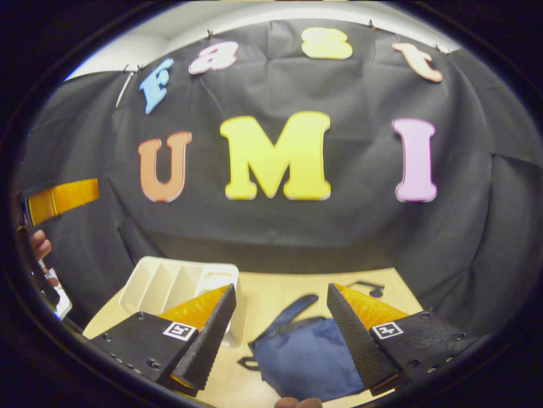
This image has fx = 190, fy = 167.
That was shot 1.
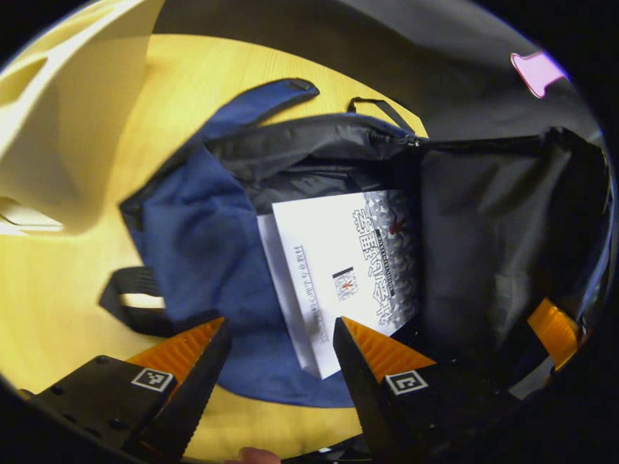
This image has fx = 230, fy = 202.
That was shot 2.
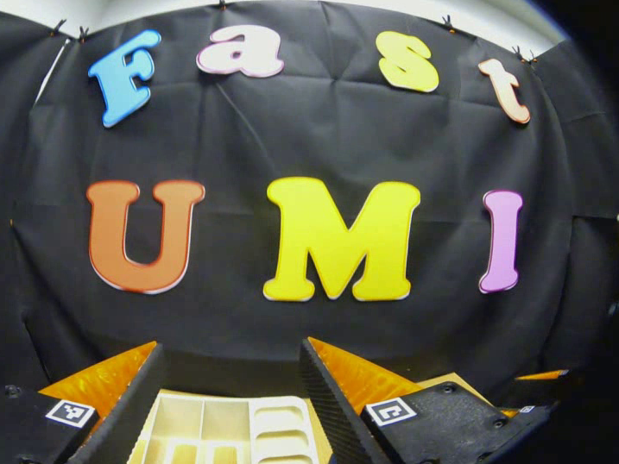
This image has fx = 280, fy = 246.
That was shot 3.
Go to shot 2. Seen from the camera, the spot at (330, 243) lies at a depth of 16.1cm.
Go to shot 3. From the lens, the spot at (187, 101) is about 51.3cm away.
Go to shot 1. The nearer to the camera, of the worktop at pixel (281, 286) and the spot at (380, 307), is the spot at (380, 307).
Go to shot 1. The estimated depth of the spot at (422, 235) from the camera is 51.6cm.
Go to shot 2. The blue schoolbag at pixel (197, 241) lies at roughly 14.6cm from the camera.
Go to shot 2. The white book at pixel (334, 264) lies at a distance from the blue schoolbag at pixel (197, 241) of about 9.9cm.
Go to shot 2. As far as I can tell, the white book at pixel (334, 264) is 16.2cm from the camera.
